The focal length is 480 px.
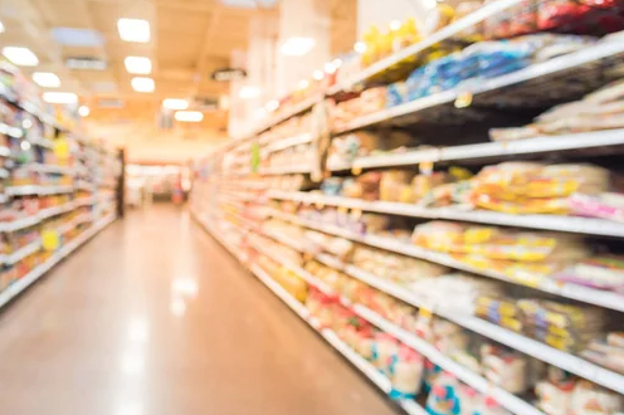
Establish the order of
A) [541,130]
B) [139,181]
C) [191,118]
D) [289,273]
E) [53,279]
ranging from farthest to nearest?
[139,181] > [191,118] > [53,279] > [289,273] > [541,130]

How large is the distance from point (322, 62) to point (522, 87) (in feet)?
18.4

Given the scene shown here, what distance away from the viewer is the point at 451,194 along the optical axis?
2334 mm

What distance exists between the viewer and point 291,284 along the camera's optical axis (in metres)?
4.85

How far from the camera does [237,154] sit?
28.0 feet

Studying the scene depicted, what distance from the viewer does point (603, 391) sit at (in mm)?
1696

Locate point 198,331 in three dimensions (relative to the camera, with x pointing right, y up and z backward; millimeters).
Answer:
(-968, -1052, -4071)

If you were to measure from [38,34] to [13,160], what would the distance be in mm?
6747

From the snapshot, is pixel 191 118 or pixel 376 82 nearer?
pixel 376 82

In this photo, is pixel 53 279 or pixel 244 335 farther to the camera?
pixel 53 279

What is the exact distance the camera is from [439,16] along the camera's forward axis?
2.33 metres

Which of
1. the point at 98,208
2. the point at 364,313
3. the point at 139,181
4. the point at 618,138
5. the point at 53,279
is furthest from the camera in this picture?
the point at 139,181

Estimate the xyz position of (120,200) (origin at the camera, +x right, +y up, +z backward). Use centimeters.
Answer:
(-680, 25, -1683)

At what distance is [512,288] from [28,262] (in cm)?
532

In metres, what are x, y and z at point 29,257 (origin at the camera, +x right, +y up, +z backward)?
(-3.32, -0.58, -5.58)

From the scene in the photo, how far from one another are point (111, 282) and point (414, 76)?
15.9ft

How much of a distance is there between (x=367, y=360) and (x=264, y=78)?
25.3 ft

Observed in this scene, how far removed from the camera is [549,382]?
1.91 meters

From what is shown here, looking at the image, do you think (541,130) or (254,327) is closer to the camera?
(541,130)

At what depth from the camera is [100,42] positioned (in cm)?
1083

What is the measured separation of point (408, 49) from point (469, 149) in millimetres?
720

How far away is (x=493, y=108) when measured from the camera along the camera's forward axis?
2.52 m

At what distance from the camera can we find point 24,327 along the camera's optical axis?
404 centimetres
